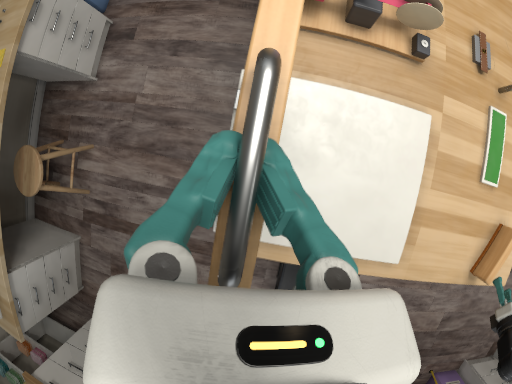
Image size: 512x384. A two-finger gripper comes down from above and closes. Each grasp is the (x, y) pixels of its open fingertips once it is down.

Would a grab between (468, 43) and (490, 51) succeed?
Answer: Yes

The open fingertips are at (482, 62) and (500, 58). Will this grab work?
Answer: No

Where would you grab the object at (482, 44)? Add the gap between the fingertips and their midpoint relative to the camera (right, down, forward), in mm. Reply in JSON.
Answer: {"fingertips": [[468, 46], [491, 56]], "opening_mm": 87, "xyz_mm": [582, -365, 444]}

